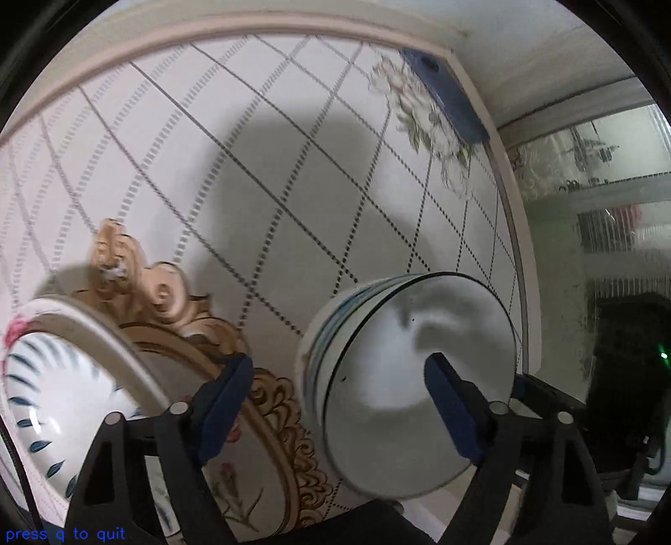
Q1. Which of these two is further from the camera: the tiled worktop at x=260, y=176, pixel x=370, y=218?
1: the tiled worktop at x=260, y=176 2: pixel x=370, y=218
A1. 2: pixel x=370, y=218

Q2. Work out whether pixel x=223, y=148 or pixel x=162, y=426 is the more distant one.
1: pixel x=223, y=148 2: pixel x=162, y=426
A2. 1: pixel x=223, y=148

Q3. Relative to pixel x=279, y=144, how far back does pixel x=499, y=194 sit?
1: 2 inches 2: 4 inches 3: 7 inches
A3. 2: 4 inches

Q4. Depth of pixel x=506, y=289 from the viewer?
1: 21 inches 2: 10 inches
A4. 2: 10 inches

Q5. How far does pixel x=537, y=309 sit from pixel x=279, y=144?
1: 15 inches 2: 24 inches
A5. 1: 15 inches

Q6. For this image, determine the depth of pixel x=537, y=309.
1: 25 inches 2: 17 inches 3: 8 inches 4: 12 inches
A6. 4: 12 inches

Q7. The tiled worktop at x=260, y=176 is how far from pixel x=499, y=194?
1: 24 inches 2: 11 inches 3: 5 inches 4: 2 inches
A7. 2: 11 inches

